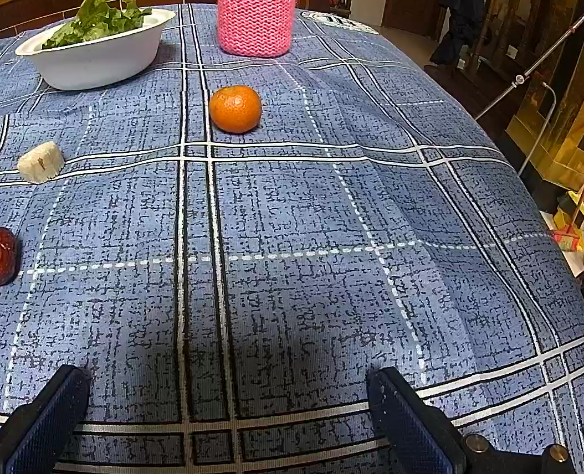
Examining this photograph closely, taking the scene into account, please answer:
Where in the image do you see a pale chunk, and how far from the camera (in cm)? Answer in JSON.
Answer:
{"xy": [40, 161], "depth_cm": 15.2}

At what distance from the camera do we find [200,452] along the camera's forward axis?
0.291 feet

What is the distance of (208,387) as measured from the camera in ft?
0.342

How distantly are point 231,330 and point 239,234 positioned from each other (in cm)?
4.8

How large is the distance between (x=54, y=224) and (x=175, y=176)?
70 millimetres

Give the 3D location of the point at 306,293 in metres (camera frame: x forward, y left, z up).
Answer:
(0.135, -0.006, -0.023)

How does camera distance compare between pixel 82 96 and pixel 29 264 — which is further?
pixel 82 96

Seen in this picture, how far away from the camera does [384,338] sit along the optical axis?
0.126 meters

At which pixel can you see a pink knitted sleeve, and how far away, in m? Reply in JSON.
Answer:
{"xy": [256, 0], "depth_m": 0.263}

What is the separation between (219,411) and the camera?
0.099m

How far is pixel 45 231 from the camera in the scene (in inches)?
5.32

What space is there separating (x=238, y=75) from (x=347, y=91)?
96 millimetres

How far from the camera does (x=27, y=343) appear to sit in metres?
0.098

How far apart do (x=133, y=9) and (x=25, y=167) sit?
0.206m

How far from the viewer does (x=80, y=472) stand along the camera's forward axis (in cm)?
7.4

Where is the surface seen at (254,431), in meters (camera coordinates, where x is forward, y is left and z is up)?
(0.096, 0.010, -0.062)

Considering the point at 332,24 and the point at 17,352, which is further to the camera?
the point at 332,24

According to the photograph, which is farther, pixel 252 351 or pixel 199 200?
pixel 199 200

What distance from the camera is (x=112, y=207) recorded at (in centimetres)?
15.2
